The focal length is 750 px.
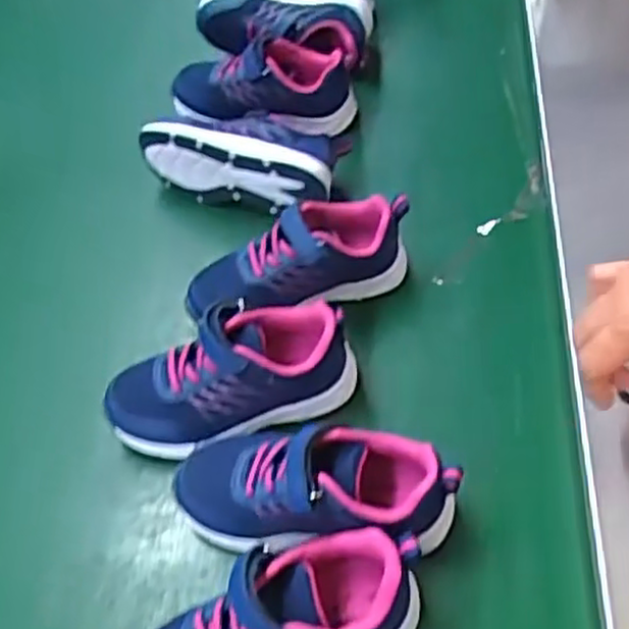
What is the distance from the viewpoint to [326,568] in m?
0.437

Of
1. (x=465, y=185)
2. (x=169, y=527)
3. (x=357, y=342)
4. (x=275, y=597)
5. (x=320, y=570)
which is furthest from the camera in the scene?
(x=465, y=185)

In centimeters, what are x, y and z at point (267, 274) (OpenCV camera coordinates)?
(-3.3, -2.8, 55.3)

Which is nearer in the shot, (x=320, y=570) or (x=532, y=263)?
(x=320, y=570)

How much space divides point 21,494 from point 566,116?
82.6 centimetres

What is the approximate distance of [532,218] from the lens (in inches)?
24.73

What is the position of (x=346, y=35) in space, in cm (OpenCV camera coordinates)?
(3.2, -27.0, 74.0)

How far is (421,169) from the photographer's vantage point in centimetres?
77.9

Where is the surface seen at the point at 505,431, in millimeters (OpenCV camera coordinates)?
(143, 88, 554)

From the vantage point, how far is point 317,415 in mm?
528

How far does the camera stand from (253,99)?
0.695m

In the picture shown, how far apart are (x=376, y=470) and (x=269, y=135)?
30.1cm

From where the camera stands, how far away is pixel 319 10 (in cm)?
74.3

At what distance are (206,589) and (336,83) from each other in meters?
0.459

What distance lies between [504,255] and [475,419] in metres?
0.144

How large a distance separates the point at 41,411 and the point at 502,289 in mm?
660

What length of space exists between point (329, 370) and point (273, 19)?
1.331 ft

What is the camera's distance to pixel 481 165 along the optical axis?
0.786 m

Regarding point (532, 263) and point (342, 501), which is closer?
point (342, 501)

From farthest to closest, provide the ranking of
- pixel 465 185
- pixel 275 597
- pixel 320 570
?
pixel 465 185
pixel 320 570
pixel 275 597

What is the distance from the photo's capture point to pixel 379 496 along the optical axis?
47.0 centimetres

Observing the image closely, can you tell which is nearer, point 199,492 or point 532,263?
point 199,492

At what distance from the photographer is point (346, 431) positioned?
1.455ft
